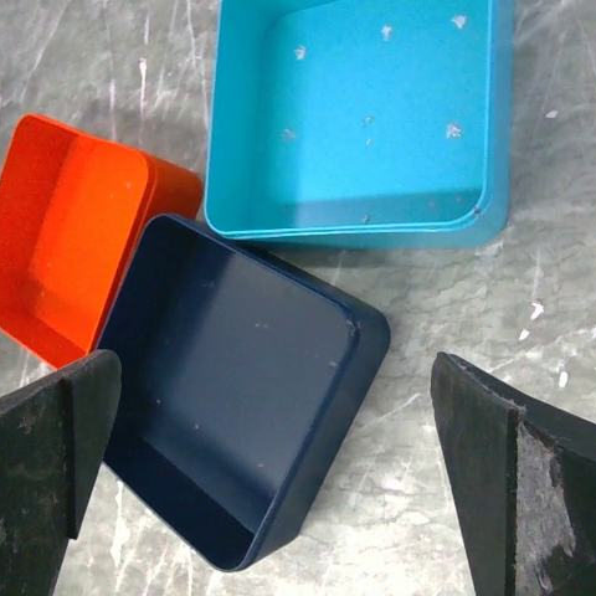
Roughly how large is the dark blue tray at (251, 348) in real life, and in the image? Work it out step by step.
True span ≈ 19.2 cm
Edges: (157, 513), (280, 260)
Span in pixels = √((280 - 157)² + (513 - 260)²) = 281 px
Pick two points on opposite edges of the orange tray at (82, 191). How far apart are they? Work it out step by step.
True span ≈ 20.1 cm
Edges: (39, 356), (116, 143)
Span in pixels = √((116 - 39)² + (356 - 143)²) = 226 px
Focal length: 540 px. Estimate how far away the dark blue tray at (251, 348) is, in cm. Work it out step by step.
Depth = focal length × true span / span in pixels = 540 × 19.2 / 281 = 36.9 cm
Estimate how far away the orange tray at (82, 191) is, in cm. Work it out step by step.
Depth = focal length × true span / span in pixels = 540 × 20.1 / 226 = 48.0 cm
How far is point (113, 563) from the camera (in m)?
0.451
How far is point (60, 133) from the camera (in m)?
0.508
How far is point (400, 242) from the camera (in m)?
0.326
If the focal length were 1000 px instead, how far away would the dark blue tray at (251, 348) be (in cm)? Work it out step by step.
Depth = focal length × true span / span in pixels = 1000 × 19.2 / 281 = 68.3 cm
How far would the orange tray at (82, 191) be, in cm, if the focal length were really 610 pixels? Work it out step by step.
Depth = focal length × true span / span in pixels = 610 × 20.1 / 226 = 54.3 cm
